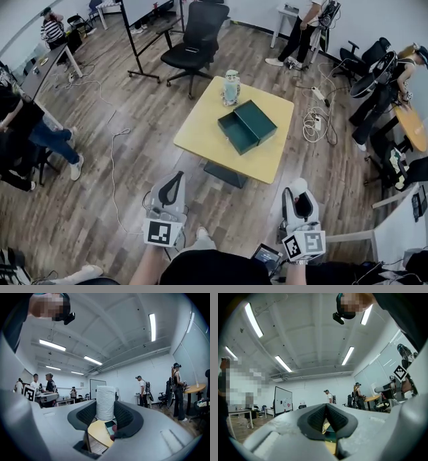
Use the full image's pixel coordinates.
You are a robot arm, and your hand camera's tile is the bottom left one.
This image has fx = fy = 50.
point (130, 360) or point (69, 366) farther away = Point (69, 366)
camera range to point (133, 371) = 2.77 metres
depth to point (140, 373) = 2.50 metres
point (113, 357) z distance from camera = 2.67 metres
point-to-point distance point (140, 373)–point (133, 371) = 0.42 metres
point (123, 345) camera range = 2.61 metres
